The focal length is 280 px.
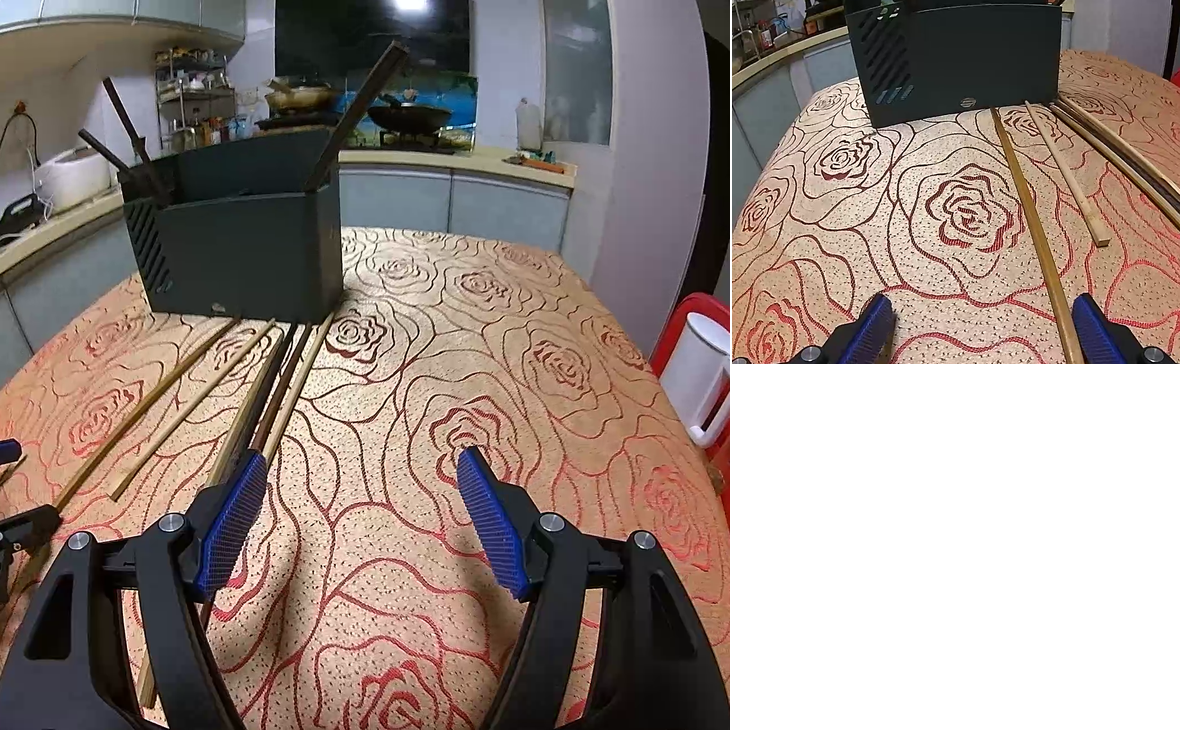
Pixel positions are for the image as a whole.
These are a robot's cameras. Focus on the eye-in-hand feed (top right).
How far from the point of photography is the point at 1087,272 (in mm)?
124

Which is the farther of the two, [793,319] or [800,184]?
[800,184]

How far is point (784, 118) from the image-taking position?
90.6cm

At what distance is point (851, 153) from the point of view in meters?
0.25

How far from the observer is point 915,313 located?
0.12 meters

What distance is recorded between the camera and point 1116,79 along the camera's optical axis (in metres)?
0.38

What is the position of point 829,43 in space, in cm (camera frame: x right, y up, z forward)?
(-50.3, 57.2, 93.3)

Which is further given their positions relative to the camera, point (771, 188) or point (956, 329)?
point (771, 188)

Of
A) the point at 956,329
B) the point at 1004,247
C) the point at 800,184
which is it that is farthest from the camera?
the point at 800,184

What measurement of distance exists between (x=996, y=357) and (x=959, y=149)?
6.48 inches

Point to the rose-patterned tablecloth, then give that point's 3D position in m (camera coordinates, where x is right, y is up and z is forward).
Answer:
[889, 243], at (-0.039, -0.035, 0.156)

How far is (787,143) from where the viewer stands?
312 mm

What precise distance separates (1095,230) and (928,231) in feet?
0.31

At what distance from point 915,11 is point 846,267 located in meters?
0.22

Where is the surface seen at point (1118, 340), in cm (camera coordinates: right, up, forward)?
(5.2, -4.9, 6.8)

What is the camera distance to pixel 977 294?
123 millimetres

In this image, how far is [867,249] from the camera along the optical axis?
15.4 cm

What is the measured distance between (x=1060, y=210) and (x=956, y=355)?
104 millimetres

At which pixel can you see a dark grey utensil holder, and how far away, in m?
[961, 61], 0.258 m
